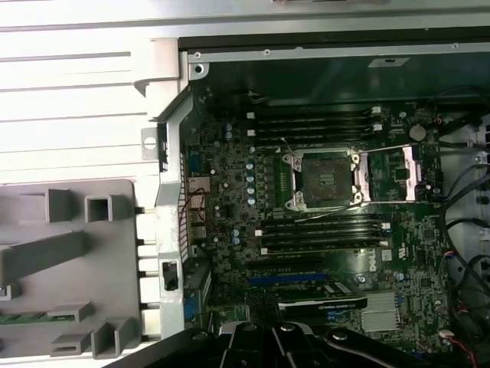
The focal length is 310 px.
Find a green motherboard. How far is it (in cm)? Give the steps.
Position in the image: (375, 249)
Opposite edges: (311, 109), (320, 325)
Size in pixels = √((320 - 311)² + (325 - 109)²) = 216 px
Real size ≈ 25.6 cm
Depth = focal length · real size / size in pixels = 310 · 25.6 / 216 = 36.7 cm
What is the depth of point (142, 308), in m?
0.377
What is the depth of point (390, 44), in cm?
21.7
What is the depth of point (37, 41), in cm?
38.3
